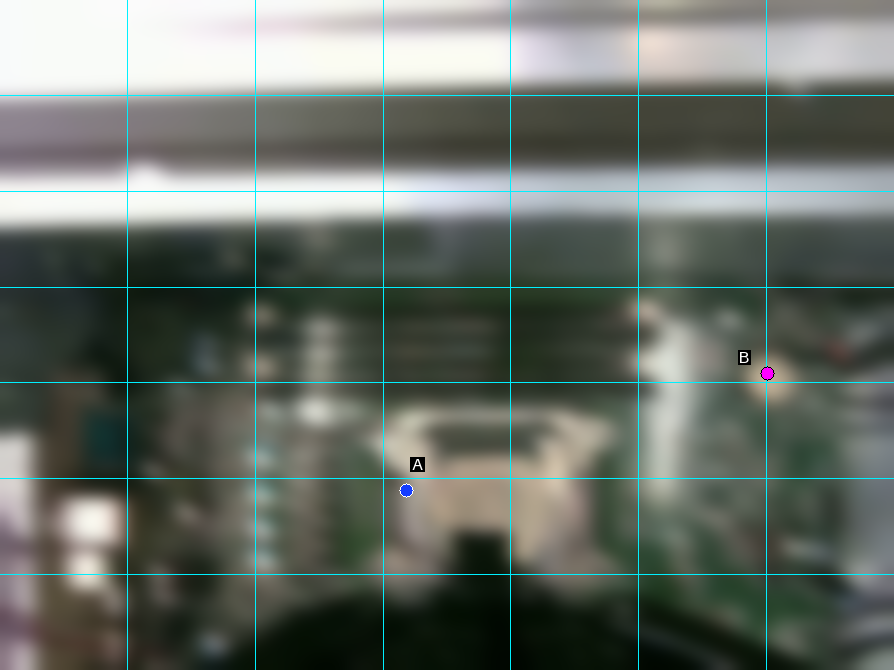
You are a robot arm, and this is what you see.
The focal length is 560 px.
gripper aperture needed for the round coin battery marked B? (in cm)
2 centimetres.
